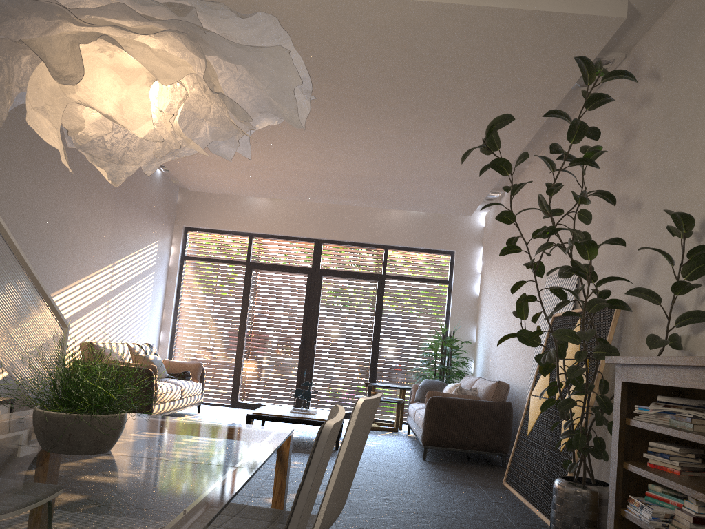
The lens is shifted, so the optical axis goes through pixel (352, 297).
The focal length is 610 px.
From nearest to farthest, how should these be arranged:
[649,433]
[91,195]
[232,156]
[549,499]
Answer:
[232,156], [649,433], [549,499], [91,195]

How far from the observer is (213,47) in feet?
5.01

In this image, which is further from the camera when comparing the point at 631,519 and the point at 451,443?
the point at 451,443

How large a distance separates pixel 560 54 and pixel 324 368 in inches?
260

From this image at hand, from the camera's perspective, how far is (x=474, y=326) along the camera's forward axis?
32.6ft

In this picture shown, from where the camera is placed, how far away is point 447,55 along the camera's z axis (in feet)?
15.6

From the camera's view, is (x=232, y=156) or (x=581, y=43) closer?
(x=232, y=156)

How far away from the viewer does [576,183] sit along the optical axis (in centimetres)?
563

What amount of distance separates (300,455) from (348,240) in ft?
15.7

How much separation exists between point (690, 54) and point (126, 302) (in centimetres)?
719

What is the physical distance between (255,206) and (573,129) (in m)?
6.98

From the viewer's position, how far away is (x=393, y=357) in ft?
33.1

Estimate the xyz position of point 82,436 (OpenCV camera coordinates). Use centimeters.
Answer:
(-69, 35, 156)

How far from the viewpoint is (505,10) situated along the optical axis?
13.4ft

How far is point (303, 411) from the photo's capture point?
714 cm

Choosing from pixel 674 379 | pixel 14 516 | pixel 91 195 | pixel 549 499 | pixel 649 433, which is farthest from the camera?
pixel 91 195

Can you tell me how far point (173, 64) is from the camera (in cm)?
161

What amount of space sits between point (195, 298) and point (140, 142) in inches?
336

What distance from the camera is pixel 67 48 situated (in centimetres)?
143

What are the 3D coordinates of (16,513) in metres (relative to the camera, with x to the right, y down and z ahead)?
(-0.58, 0.37, 1.05)

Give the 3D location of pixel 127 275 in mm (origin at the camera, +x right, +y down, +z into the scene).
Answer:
(-3099, -314, 8378)

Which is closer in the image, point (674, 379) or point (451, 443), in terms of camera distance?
point (674, 379)

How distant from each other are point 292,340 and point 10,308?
6238 millimetres
